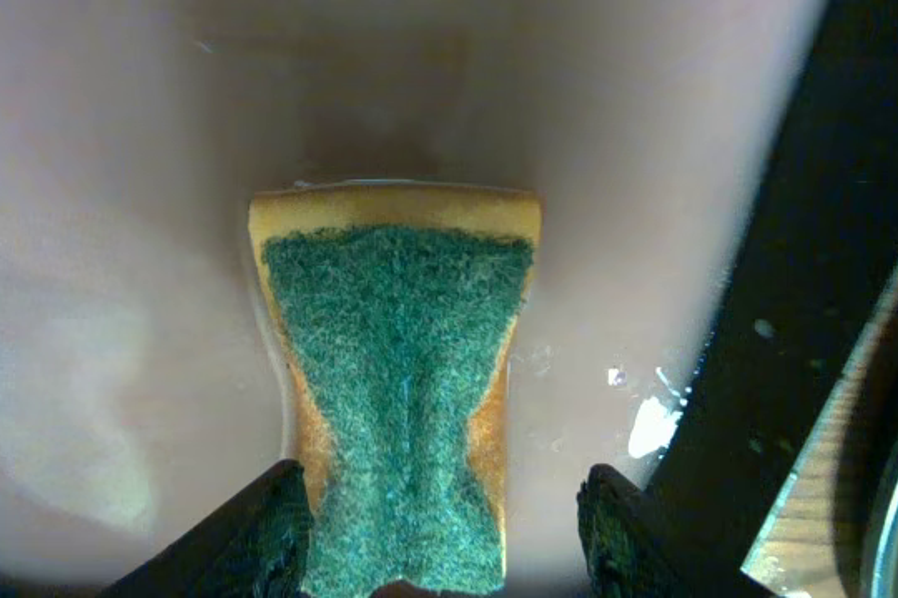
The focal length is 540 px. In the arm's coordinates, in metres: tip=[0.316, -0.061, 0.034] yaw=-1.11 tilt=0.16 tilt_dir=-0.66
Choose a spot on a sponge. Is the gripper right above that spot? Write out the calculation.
Sponge: pixel (394, 263)
Where the gripper would land: (437, 478)
Offset right in the image ≈ -0.007 m
Offset up in the image ≈ 0.039 m
Image right, in the arm's axes = (cos(yaw), sin(yaw)) = (cos(-1.11), sin(-1.11)) = (0.445, -0.896)
Image up, in the arm's axes = (-sin(yaw), cos(yaw)) = (0.896, 0.445)
Move = offset right · image right + offset up · image up = -0.007 · (0.445, -0.896) + 0.039 · (0.896, 0.445) = (0.032, 0.024) m
Goal = tip + move = (0.316, -0.061) + (0.032, 0.024) = (0.348, -0.037) m
Length of the move = √(0.032² + 0.024²) = 0.040 m
Lined up (within 0.02 m)? 0.040 ≥ 0.02, so no
